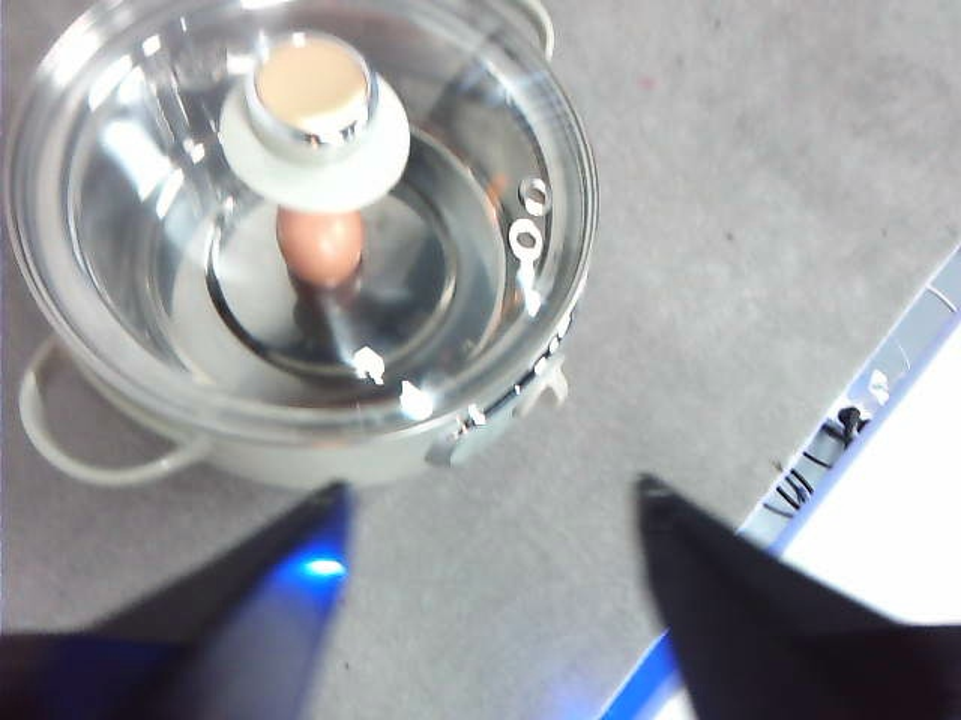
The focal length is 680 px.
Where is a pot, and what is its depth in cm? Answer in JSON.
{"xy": [227, 443], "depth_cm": 26.1}
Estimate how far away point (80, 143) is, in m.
0.291
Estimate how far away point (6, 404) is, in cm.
37.4
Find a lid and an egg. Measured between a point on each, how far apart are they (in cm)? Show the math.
Lid: at (452, 180), depth ≈ 39.6 cm
Egg: at (319, 248), depth ≈ 33.0 cm
Offset across the image ≈ 7.9 cm
Depth offset = 39.6 − 33.0 = 6.6 cm
Distance = √(offset across the image² + depth offset²) = √(7.9² + 6.6²) = 10.3 cm
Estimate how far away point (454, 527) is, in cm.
39.4
